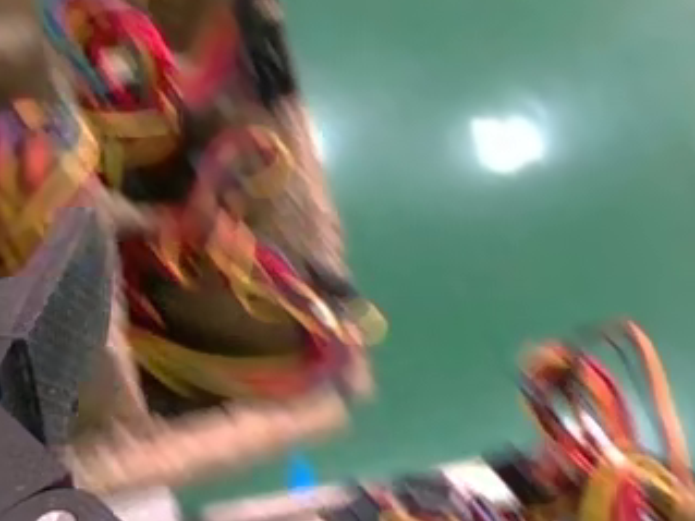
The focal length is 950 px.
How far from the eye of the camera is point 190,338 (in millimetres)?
424

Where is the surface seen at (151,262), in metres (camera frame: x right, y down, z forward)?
(-0.082, 0.000, 0.397)

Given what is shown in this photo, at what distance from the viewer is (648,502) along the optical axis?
0.38 m

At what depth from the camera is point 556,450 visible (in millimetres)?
409

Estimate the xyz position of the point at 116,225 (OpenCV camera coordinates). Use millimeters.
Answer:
(-91, -14, 374)

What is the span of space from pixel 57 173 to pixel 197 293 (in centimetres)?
11.5

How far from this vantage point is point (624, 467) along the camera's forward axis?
0.37 m

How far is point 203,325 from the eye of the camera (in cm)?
41.8

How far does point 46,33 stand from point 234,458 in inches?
7.00

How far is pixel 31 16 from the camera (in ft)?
1.21

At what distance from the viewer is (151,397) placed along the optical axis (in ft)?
1.32

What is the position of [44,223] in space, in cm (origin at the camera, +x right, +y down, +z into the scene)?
(-9.9, -1.2, 31.0)

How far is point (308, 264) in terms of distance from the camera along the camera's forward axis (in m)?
0.40

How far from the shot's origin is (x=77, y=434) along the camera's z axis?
1.150 ft
